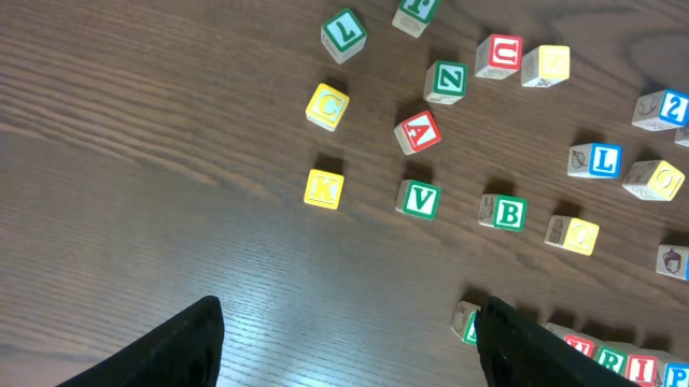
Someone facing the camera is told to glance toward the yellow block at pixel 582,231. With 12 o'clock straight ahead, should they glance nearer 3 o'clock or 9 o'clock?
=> 9 o'clock
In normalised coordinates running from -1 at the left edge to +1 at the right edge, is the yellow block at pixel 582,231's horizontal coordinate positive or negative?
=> positive
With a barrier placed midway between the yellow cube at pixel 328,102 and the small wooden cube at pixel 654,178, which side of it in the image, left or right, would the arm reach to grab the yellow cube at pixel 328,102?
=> left
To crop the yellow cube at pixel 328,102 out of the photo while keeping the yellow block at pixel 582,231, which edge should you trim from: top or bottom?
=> top
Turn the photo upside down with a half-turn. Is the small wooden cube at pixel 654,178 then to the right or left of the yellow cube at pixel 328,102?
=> left
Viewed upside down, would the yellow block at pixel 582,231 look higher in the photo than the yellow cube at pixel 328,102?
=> yes
